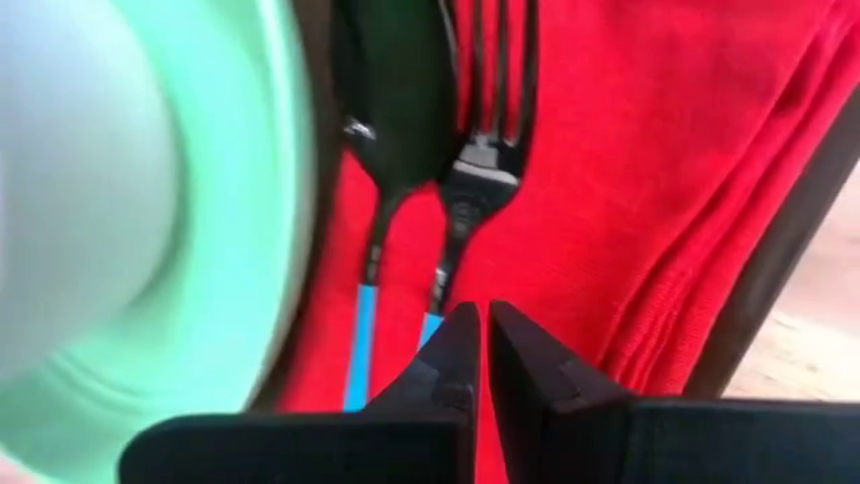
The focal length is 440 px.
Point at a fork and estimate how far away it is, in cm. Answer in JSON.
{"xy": [481, 180], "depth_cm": 11.4}
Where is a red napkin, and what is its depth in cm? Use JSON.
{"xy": [694, 93], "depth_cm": 9.6}
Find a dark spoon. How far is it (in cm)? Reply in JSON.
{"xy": [393, 35], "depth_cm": 11.5}
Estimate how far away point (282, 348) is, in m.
0.147
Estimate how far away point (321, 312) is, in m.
0.136
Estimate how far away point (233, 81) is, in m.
0.144
